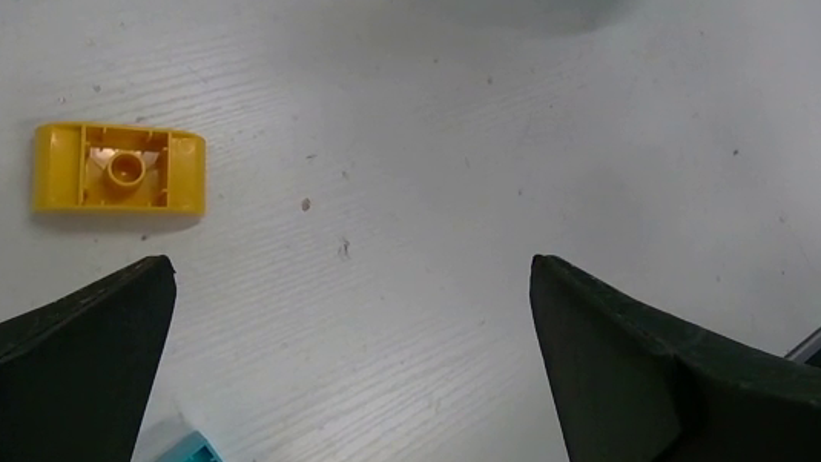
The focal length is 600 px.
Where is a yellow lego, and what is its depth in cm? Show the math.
Pixel: (95, 168)
Edges: (118, 211), (120, 126)
Span in the image = sqrt((120 - 118)**2 + (211 - 126)**2) = 85 px
Real span ~ 3.2 cm
Depth = focal length * real span / span in the image = 600 * 3.2 / 85 = 22.6 cm
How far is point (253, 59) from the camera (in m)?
0.272
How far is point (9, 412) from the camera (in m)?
0.084
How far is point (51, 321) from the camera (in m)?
0.101
